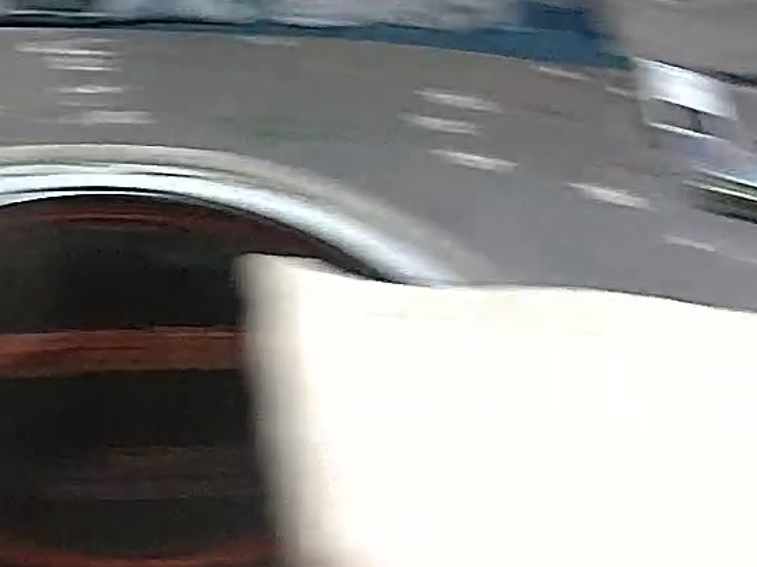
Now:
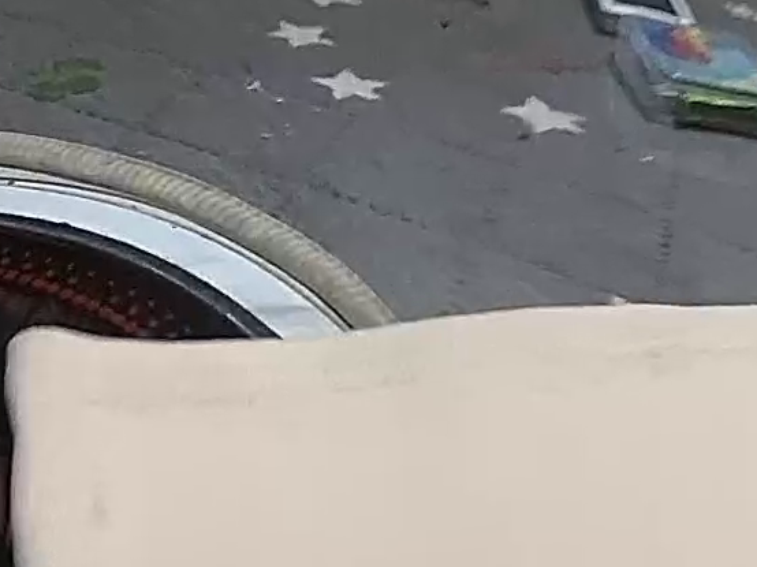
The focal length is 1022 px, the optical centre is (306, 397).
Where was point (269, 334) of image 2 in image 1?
[405, 291]
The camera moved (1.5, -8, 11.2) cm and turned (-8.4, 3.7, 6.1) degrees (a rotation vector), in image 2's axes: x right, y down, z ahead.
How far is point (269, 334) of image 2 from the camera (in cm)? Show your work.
Match in image 1: (405, 291)
Lens distortion: small
Corrected for the turn = (405, 291) rotated by (8.4, -3.7, -6.1) degrees = (320, 130)
Shift in y = 130 - 334 = -204 px
Pixels from centre = 130 - 397 = -267 px
Depth = (focal length · move down - pixels from centre · move ahead) / shift = (1022 · (-8) - (-267) · 11.2) / (-204) = (-8176 - (-2990.4)) / (-204) = -5185.6 / (-204) = 25.4 cm
